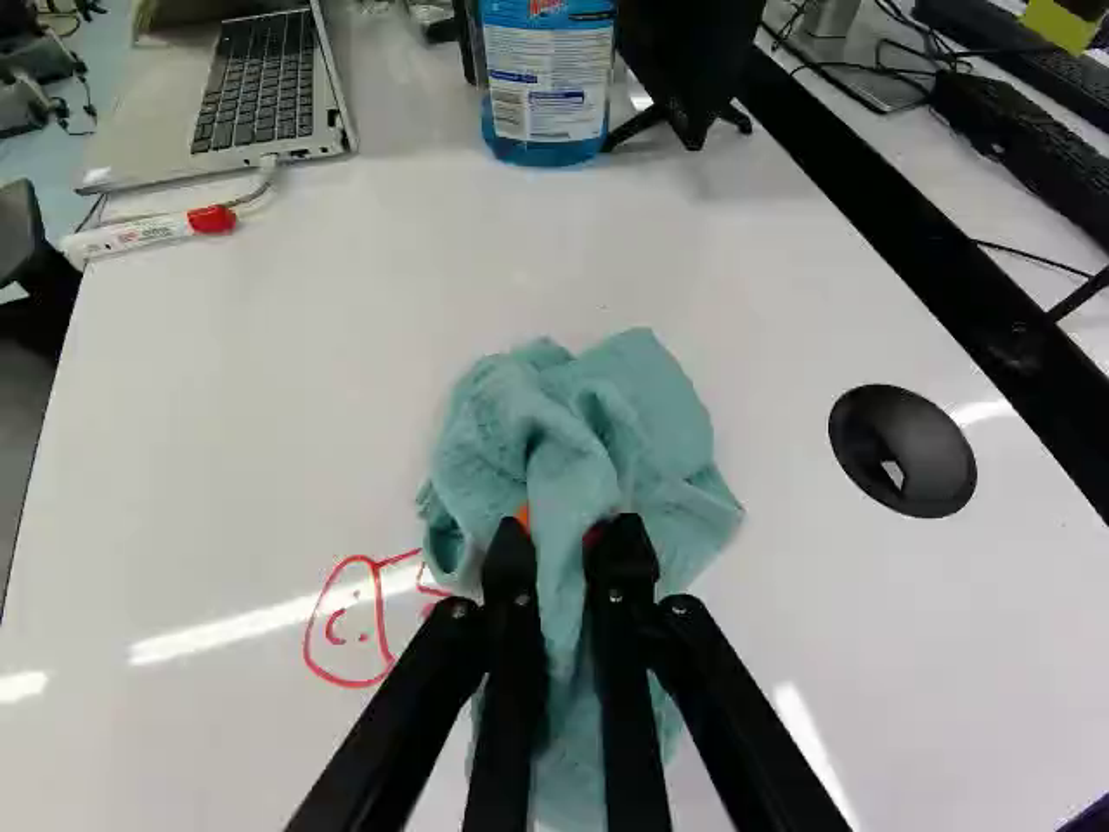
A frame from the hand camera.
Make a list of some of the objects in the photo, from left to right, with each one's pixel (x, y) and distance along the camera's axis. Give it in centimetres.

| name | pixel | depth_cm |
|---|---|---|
| red whiteboard marker | [208, 222] | 30.4 |
| silver laptop | [231, 92] | 37.8 |
| black keyboard | [259, 89] | 38.3 |
| blue liquid bottle | [544, 66] | 30.1 |

